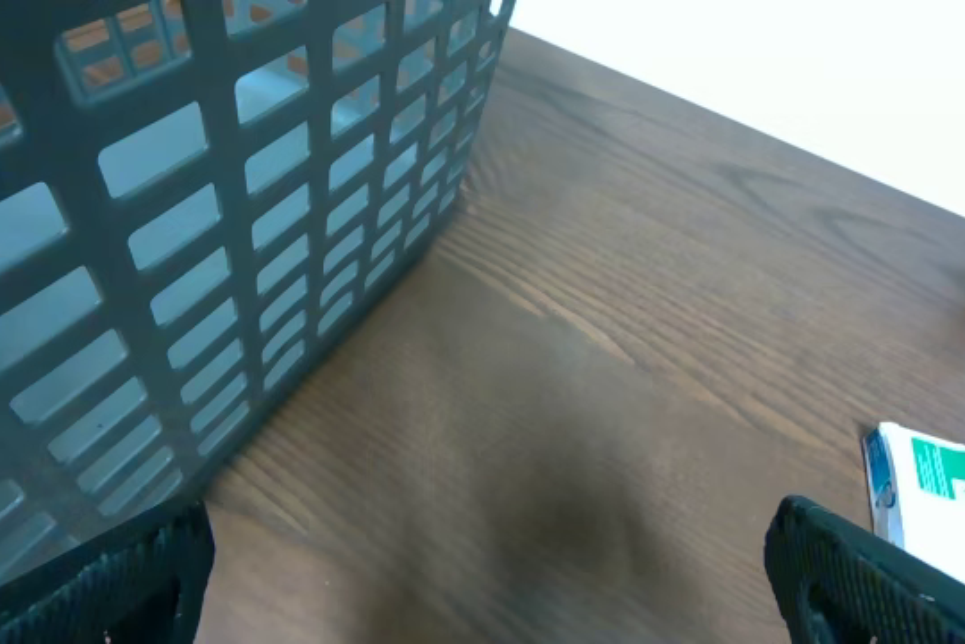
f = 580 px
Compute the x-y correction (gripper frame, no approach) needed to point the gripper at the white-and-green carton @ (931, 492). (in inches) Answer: right by 9.1 inches, down by 5.4 inches
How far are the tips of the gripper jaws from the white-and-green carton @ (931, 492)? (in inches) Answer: 12.3 inches
